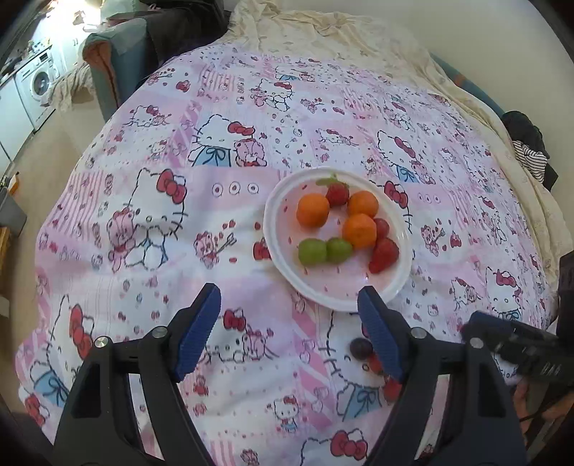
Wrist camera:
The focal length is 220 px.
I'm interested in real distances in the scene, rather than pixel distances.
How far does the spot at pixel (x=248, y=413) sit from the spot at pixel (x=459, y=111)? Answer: 1.138 m
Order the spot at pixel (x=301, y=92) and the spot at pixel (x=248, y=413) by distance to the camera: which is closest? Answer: the spot at pixel (x=248, y=413)
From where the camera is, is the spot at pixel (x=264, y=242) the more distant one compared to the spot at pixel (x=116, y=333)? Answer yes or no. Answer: yes
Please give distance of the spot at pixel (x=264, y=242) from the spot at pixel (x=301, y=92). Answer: 0.374 m
